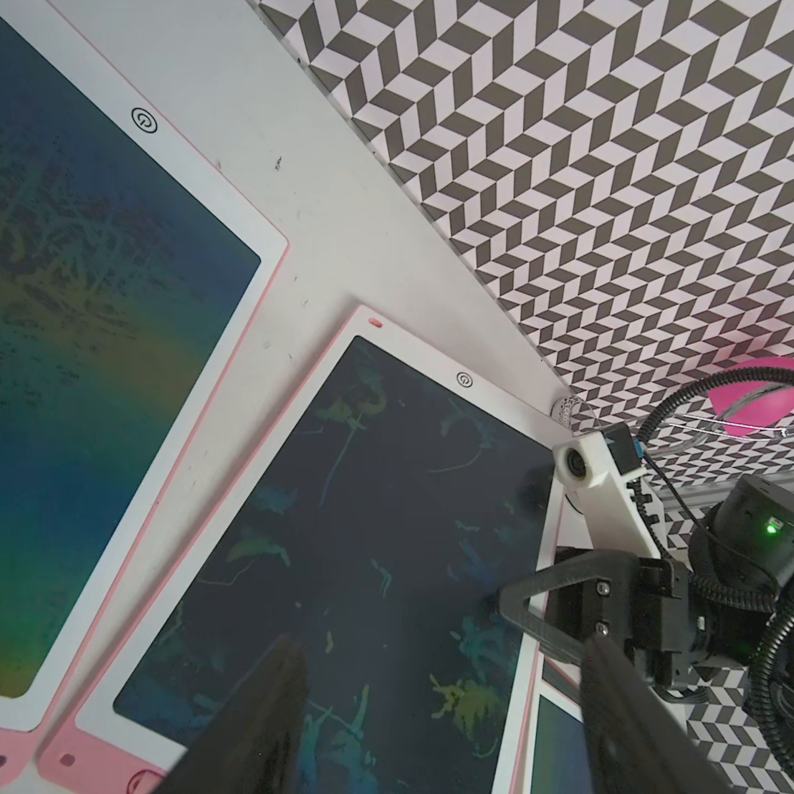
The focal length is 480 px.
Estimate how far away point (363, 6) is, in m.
0.36
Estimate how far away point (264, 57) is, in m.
0.36
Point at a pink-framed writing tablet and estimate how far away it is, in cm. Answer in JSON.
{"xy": [369, 532], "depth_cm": 27.0}
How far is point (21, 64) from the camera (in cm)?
20.5
